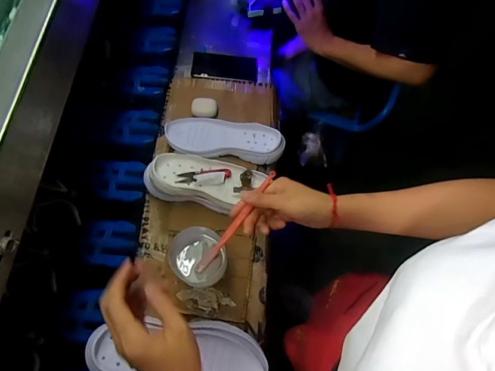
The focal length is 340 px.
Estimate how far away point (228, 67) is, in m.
0.810
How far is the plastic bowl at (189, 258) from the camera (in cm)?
60.0
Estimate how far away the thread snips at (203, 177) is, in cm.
63.4
